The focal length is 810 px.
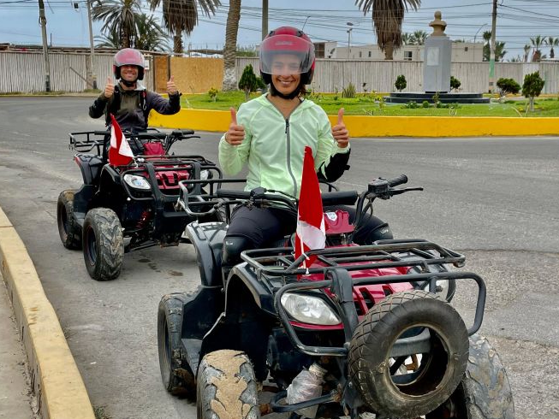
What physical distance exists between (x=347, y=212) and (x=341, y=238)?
12cm

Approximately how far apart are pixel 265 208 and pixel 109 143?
4341mm

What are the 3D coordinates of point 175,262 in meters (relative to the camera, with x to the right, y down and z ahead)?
(-0.97, 0.49, 7.66)

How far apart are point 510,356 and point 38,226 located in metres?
6.11

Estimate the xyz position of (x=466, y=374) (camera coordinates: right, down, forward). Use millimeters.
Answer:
(705, 623, 3025)

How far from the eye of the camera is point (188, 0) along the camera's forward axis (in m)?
58.1

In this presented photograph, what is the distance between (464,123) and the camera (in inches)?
812

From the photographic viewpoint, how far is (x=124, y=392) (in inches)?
180

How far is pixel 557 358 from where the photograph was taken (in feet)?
16.0

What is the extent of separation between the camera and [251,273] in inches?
133

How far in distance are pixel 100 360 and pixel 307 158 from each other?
251 centimetres

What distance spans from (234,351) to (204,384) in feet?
0.68

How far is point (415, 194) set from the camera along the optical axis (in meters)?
11.0

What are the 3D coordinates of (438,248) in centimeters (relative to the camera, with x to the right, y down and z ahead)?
(64, 16, 324)

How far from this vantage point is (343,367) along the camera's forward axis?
117 inches

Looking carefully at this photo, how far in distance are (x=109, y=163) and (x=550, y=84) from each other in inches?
1998

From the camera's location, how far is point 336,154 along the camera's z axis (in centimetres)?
444

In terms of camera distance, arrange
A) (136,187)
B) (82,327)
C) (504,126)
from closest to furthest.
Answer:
(82,327), (136,187), (504,126)

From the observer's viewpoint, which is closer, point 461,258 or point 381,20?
point 461,258

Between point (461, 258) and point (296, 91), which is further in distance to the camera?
point (296, 91)

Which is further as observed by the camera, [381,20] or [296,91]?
[381,20]

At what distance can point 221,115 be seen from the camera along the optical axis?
73.5ft

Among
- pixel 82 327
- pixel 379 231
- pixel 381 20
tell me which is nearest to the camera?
pixel 379 231
